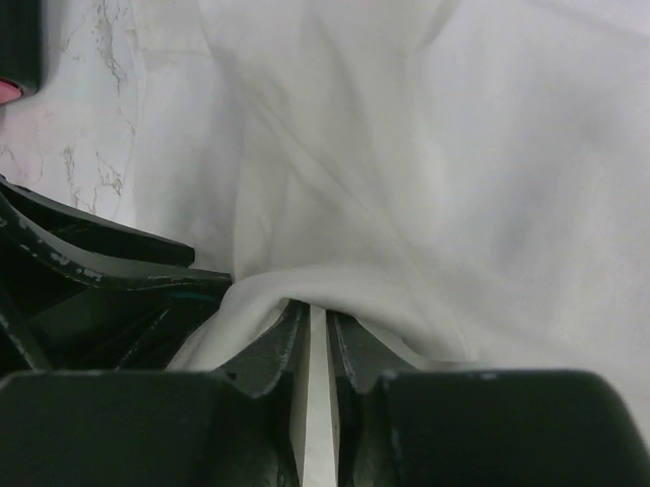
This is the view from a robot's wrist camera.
[INFO] the cloth at pixel [425, 169] lateral side: Right.
[INFO] axial distance tip to the cloth at pixel [425, 169]: 2 cm.
